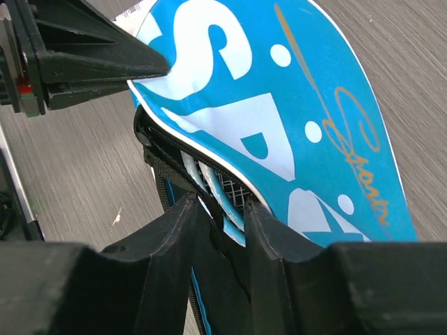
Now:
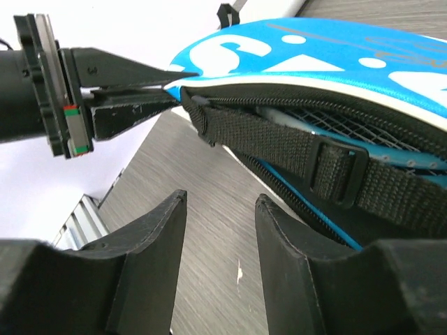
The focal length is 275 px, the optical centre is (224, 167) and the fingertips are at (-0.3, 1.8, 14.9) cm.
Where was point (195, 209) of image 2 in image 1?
[100, 139]
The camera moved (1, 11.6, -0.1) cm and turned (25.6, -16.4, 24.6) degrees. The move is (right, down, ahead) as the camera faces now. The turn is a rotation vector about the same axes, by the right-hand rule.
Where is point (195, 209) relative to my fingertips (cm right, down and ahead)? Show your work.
Match in image 1: (100, 139)
Lens distortion: small
Corrected for the turn = (100, 139) rotated by (-25.6, 16.4, -24.6) degrees = (204, 300)
Parallax in y = 300 - 209 = 91 px
Pixels from centre = 300 - 167 = 133 px
Depth = (focal length · move down - pixels from centre · move ahead) / parallax = (275 · 11.6 - 133 · (-0.1)) / 91 = (3190 - (-13.3)) / 91 = 3203.3 / 91 = 35.2 cm
Right of the camera = (x - centre x) · depth / focal length = (195 - 224) · 35.2 / 275 = -3.7 cm
Down from the camera = (y - centre y) · depth / focal length = (209 - 167) · 35.2 / 275 = 5.4 cm
From the fingertips = (right, down, depth) - fingertips = (-3.7, 5.4, 35.2) - (-0.3, 1.8, 14.9) = (-3.4, 3.6, 20.3) cm
Between the fingers? no
